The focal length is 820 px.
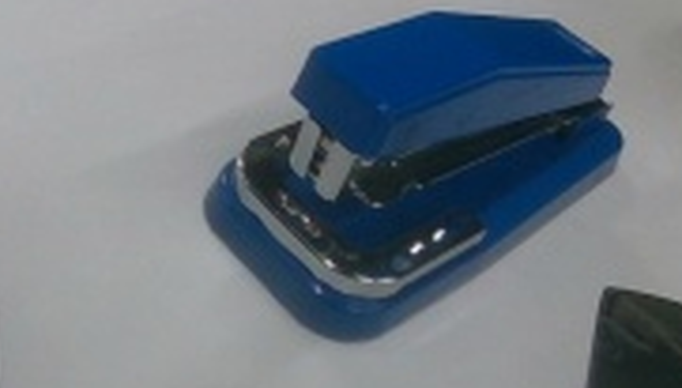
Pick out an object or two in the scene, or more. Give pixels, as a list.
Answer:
- stapler (423, 167)

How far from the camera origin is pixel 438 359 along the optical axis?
0.648 ft

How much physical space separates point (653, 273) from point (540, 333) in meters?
0.050

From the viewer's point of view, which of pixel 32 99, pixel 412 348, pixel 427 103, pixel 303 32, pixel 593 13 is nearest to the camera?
pixel 427 103

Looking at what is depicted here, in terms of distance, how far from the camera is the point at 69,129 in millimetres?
215

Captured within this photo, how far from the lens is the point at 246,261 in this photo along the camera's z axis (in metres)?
0.199

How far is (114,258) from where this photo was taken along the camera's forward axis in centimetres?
18.9

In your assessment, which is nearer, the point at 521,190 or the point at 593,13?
the point at 521,190

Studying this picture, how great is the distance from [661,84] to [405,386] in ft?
0.616

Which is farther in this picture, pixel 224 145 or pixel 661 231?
pixel 661 231

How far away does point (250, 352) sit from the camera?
0.596 feet

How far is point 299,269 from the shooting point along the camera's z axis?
0.628 ft

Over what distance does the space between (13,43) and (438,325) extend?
0.144m

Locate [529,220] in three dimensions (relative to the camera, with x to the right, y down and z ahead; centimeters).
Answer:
(5.0, 0.8, 23.3)

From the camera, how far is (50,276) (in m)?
0.179

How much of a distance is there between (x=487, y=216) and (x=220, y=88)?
86 mm

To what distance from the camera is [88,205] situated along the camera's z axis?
198 mm

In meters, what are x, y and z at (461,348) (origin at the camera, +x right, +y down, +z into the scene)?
(0.029, 0.038, 0.202)
